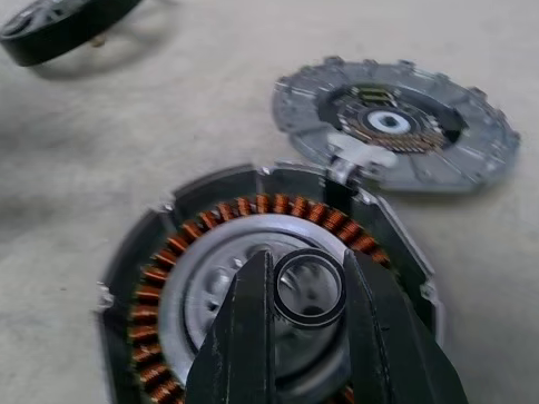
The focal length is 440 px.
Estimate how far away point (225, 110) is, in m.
0.189
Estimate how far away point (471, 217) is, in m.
0.144
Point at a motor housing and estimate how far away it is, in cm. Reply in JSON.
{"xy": [133, 381], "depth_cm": 11.2}
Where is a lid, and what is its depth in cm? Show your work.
Pixel: (466, 147)
Opposite edges: (278, 81), (512, 169)
Apparent size = √((512 − 278)² + (169 − 81)²) = 250 px
Real size ≈ 9.1 cm
Distance from the camera = focal length × real size ÷ apparent size = 440 × 9.1 ÷ 250 = 16.0 cm
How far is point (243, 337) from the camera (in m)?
0.071
